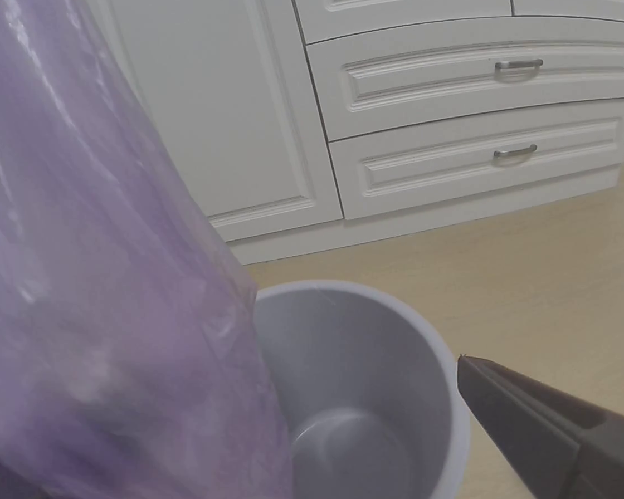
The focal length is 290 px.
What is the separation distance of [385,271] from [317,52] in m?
0.440

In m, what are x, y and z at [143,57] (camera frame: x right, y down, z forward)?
(-0.321, -0.352, 0.424)

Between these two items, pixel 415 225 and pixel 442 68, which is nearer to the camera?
pixel 442 68

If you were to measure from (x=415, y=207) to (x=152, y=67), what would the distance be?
0.615 meters

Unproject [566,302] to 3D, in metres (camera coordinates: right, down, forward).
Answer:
(0.439, 0.102, 0.397)

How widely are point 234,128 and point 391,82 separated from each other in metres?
0.305

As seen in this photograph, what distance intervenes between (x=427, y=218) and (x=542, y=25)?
18.87 inches

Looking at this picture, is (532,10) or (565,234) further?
(565,234)

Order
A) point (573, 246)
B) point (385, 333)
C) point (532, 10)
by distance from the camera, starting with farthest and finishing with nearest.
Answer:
point (573, 246) > point (532, 10) > point (385, 333)

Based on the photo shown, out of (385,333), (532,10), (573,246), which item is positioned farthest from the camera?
(573,246)

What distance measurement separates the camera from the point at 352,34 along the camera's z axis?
0.410 meters

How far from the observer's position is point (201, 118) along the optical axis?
501mm

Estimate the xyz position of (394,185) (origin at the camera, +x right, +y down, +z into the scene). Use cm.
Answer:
(17.4, -13.3, 58.4)

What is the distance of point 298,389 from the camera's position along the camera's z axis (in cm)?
33.5

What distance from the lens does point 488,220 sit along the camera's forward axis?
0.624 metres

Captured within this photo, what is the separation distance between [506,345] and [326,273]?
380mm

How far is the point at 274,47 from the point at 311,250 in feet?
1.471

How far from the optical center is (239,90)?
0.471 metres

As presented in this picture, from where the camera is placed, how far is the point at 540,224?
563 millimetres

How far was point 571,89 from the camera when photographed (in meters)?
0.419

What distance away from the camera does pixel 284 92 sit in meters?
0.474

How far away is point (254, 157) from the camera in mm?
550
